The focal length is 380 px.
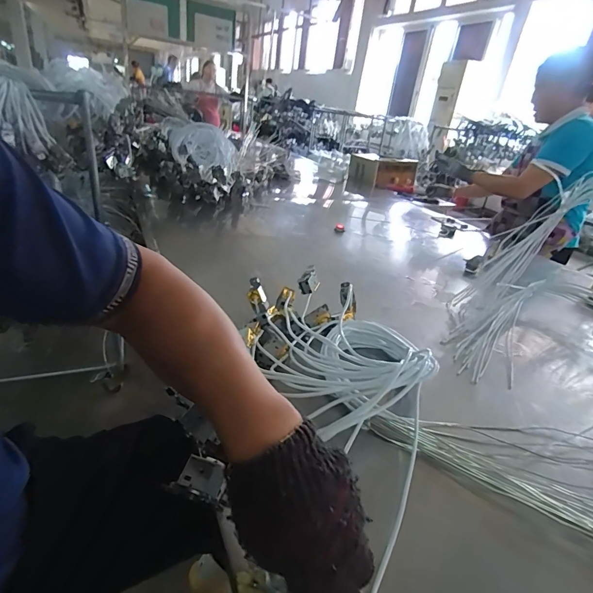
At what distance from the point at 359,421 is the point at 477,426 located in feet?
0.65

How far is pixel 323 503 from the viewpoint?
251mm

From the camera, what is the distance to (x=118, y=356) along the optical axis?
4.863 feet

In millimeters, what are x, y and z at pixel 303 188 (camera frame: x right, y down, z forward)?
(50, -766, 2694)

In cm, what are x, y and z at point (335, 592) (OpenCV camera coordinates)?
(2.5, 19.1, 24.5)

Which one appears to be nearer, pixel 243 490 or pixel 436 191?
pixel 243 490

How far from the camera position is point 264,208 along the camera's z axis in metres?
1.91

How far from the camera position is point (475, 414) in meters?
0.53

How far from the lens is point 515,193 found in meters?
1.42

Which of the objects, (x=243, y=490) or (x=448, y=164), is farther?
(x=448, y=164)

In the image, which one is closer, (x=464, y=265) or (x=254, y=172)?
(x=464, y=265)

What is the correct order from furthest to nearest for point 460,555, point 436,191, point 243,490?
point 436,191, point 460,555, point 243,490

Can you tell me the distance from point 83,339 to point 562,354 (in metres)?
1.48

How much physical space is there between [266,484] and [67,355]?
1.44 metres

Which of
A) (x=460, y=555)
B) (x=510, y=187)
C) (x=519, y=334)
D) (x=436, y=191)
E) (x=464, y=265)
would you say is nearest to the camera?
(x=460, y=555)

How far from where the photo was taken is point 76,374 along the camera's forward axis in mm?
1527

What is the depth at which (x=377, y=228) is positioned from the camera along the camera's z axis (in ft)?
6.04

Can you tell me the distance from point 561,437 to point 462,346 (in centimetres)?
20.1

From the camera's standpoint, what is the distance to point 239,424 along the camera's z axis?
26.9 cm

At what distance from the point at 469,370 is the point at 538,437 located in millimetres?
140

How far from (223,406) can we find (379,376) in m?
0.26

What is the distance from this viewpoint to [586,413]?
0.56 metres

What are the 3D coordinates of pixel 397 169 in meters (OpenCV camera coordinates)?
(0.595, -0.749, 2.231)
